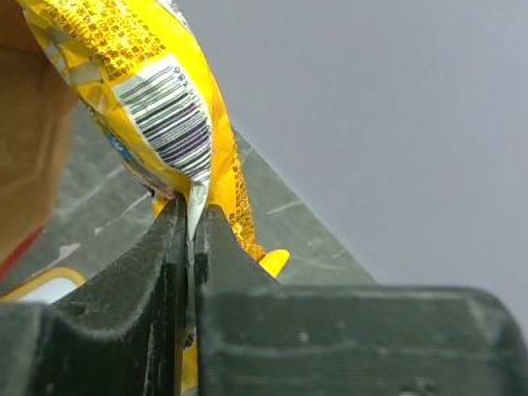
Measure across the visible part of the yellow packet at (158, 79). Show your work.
Actual size ≈ 3.3 cm
Edges: (96, 122), (200, 51)
Apparent size = √((200 - 96)² + (122 - 51)²) = 126 px
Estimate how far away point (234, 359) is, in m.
0.031
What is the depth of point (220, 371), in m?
0.031
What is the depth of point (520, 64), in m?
0.467
